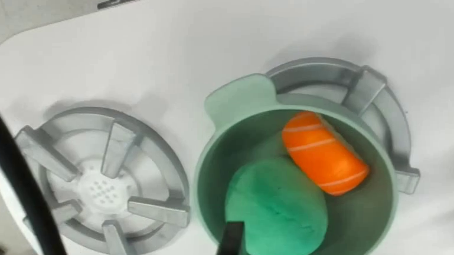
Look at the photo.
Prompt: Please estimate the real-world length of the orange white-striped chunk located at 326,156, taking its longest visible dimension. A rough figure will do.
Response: 0.06 m

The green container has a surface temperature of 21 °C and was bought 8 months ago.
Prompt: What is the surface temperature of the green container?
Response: The green container's surface temperature is 21 °C.

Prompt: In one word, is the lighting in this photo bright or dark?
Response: Bright

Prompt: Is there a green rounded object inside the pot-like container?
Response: Yes, there is.

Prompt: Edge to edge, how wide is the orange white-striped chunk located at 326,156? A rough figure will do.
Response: 0.03 m

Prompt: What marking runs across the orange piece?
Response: Thin white stripes

